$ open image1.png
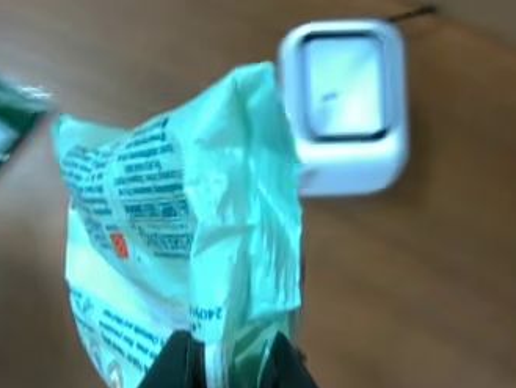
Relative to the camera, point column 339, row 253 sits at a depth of 42.5 cm.
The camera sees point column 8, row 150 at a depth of 42.8 cm.
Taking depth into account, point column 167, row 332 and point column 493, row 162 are 41.7 cm apart.
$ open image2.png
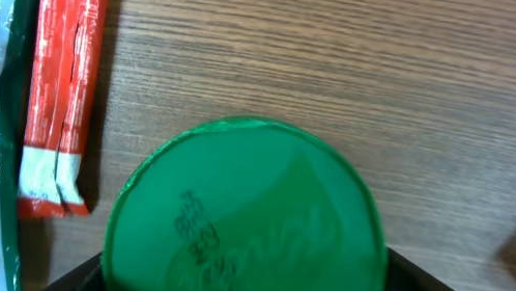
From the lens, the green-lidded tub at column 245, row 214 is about 7.5 cm away.
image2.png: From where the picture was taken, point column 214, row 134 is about 7.5 cm away.
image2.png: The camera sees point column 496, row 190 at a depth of 16.5 cm.
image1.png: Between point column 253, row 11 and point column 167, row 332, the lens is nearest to point column 167, row 332.
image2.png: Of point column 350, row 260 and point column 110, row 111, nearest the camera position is point column 350, row 260.
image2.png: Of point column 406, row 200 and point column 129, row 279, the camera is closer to point column 129, row 279.
